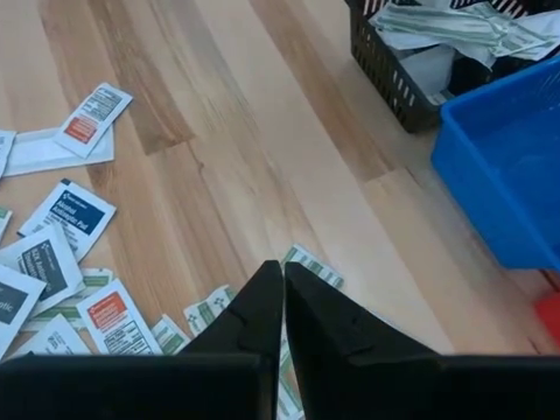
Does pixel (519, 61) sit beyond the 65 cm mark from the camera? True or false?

False.

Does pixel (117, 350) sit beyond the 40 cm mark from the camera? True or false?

False.

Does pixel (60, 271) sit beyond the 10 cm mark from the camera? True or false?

True.

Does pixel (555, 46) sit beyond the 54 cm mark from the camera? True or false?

False.

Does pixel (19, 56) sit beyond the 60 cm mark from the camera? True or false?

False.

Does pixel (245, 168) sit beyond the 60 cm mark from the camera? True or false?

False.

